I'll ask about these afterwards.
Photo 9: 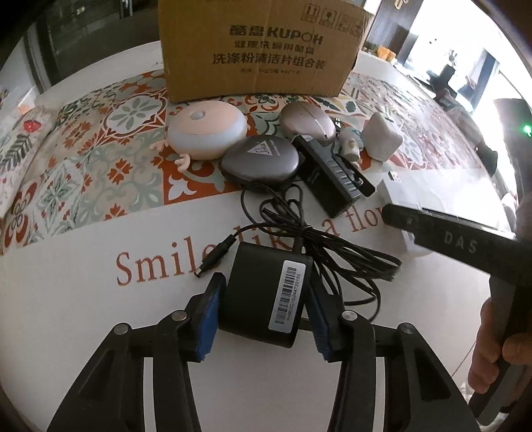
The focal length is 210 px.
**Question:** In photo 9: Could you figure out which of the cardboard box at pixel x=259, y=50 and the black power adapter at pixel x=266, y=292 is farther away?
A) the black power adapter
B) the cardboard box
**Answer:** B

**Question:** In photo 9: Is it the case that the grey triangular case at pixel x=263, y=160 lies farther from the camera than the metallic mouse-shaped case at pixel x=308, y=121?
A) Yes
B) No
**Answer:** B

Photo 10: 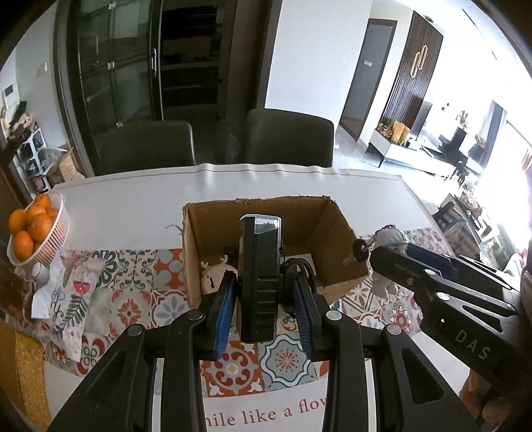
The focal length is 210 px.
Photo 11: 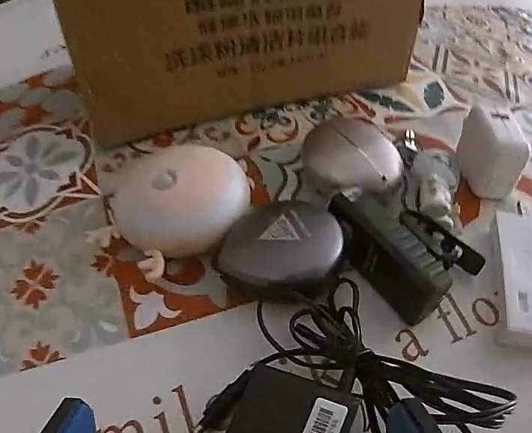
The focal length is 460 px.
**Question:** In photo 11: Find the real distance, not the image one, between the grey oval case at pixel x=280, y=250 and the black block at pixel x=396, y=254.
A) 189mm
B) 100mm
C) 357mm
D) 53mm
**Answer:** D

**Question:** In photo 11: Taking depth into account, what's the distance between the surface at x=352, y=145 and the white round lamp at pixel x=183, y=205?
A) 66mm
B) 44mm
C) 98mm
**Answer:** C

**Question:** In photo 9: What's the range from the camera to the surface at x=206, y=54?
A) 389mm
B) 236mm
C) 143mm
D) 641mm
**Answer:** C

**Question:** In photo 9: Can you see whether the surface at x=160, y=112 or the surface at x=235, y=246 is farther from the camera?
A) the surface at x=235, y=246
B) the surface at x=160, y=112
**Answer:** B

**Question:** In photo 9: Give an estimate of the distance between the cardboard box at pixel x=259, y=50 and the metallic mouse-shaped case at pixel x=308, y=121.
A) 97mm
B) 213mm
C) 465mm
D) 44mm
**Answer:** A

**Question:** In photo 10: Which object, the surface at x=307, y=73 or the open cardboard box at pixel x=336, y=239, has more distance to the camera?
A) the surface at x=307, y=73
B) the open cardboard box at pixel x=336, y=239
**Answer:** A

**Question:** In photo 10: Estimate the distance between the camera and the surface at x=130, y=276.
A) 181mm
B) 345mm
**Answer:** B

